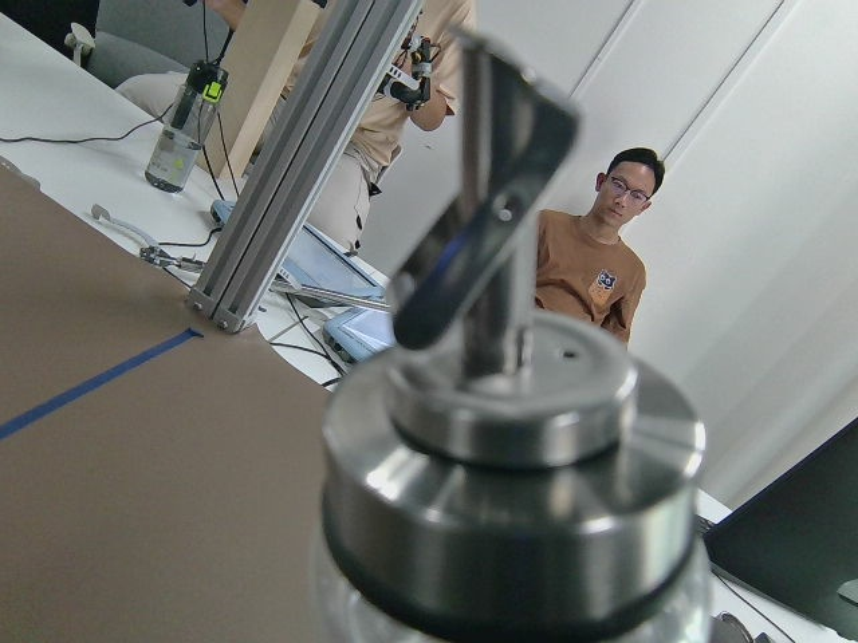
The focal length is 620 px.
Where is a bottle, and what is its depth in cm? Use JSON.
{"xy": [189, 119], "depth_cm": 105.8}
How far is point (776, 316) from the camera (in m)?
2.365
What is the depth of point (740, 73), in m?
2.178
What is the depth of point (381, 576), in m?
0.155
